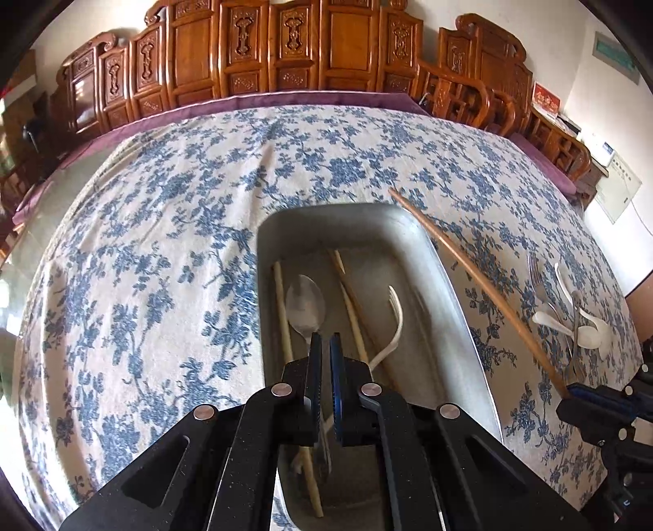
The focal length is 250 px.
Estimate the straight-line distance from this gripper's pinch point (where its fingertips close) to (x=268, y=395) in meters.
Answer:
0.058

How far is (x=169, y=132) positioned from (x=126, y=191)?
7.43 inches

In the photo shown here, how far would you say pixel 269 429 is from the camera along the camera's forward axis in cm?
6.0

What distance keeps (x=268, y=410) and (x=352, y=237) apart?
167mm

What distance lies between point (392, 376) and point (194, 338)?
0.503 feet

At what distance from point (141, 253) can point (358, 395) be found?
0.257m

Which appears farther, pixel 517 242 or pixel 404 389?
pixel 517 242

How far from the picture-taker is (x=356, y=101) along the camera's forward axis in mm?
796

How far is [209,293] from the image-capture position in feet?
0.642

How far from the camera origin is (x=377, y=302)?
0.200 metres

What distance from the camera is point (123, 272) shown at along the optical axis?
0.658 ft

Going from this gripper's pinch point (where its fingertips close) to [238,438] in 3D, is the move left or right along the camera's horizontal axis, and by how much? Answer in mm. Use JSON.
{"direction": "left", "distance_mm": 24}

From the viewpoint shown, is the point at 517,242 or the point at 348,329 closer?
the point at 348,329

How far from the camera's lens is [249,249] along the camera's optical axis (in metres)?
0.224

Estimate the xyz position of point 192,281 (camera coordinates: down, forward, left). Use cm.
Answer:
(0.3, 20.1, 11.8)

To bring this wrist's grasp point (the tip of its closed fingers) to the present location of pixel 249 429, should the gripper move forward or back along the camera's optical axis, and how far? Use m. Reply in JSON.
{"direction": "back", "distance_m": 0.071}

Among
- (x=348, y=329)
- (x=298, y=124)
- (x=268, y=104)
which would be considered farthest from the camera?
(x=268, y=104)

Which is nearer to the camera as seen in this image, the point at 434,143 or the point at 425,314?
the point at 425,314

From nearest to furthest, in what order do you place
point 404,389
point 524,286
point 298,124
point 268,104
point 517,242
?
point 404,389 < point 524,286 < point 517,242 < point 298,124 < point 268,104

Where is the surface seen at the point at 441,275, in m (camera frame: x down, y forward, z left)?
(-0.001, 0.158, -0.079)

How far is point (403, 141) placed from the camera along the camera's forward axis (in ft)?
1.238

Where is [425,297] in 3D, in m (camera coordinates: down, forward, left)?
(0.015, 0.184, -0.078)

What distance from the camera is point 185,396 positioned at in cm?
14.8

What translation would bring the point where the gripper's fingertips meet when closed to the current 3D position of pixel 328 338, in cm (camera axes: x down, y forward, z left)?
(1.0, 5.0, -0.2)

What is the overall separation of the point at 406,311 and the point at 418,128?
1.391 feet

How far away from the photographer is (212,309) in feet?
0.617

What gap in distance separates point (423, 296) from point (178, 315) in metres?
0.200
